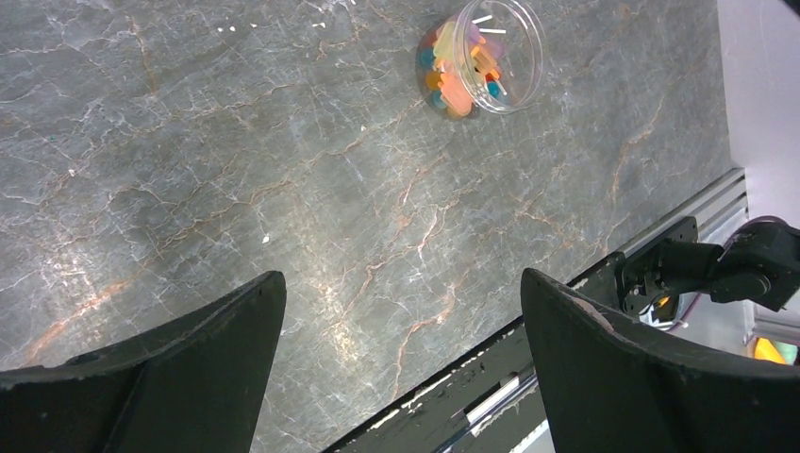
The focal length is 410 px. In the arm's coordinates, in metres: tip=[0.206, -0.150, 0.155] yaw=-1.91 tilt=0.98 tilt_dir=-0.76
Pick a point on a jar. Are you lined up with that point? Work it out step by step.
Jar: at (478, 52)
Spot straight below the gripper: (289, 253)
Gap right in the picture ~ 0.151 m
Gap up in the picture ~ 0.159 m
Picture right, in the arm's axes = (cos(yaw), sin(yaw)) = (cos(-1.91), sin(-1.91)) = (-0.333, -0.943)
Picture up, in the arm's axes = (-sin(yaw), cos(yaw)) = (0.943, -0.333)
Move = gap right * picture right + gap up * picture up = 0.151 * (-0.333, -0.943) + 0.159 * (0.943, -0.333) = (0.100, -0.195) m
Goal = tip + move = (0.206, -0.150) + (0.100, -0.195) = (0.306, -0.345) m
Distance to move = sqrt(0.100**2 + (-0.195)**2) = 0.219 m
Lined up (within 0.02 m)? 0.219 >= 0.02, so no
